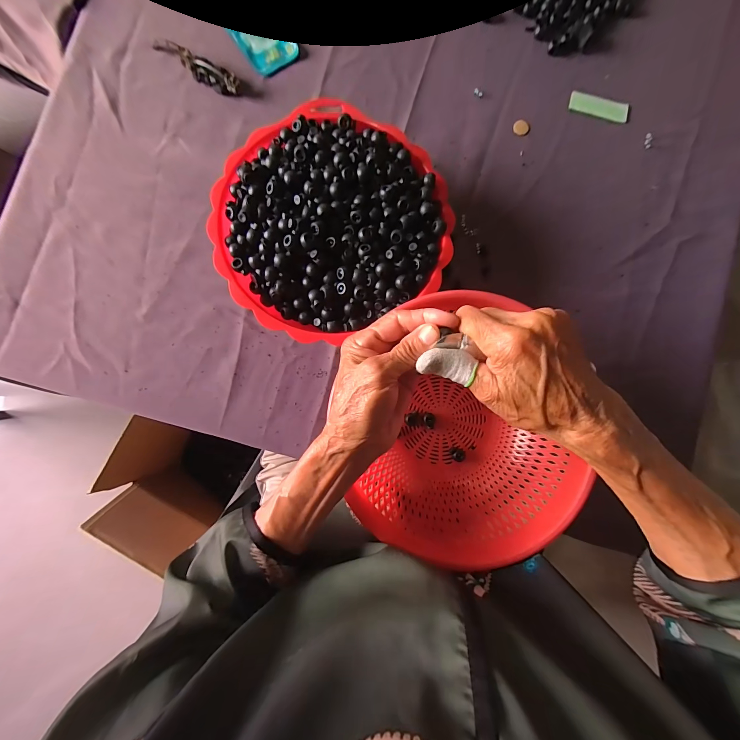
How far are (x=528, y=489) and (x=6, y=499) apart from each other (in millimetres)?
1391

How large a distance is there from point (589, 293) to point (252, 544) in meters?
0.478

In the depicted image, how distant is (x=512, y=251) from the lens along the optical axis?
40.4 centimetres

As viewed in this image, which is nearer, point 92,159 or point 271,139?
point 271,139

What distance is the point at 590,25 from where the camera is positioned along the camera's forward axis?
0.417m

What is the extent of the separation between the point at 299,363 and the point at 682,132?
1.959 ft

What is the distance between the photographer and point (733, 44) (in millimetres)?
435

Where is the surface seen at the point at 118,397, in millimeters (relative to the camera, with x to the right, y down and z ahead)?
(-303, 33, 380)

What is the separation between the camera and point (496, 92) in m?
0.419

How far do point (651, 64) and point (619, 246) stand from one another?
26.2 centimetres

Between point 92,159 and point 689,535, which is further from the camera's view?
point 92,159

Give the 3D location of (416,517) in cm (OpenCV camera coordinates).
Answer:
(5.0, 15.8, 33.9)

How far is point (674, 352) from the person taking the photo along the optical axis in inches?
15.93

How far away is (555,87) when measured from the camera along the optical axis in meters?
0.424

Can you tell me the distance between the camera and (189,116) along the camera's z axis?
40.1 cm

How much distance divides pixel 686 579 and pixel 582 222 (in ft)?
1.303

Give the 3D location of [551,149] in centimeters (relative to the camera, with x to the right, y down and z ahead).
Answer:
(24.2, -29.4, 42.1)

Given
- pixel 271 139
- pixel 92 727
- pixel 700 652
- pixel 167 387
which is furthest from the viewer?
pixel 167 387

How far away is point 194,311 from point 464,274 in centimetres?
34.2

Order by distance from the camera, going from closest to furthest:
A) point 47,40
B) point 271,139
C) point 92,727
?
1. point 92,727
2. point 271,139
3. point 47,40

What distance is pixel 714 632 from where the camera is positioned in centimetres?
20.8

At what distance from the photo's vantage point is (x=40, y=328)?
0.377m

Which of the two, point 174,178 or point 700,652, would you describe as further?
point 174,178
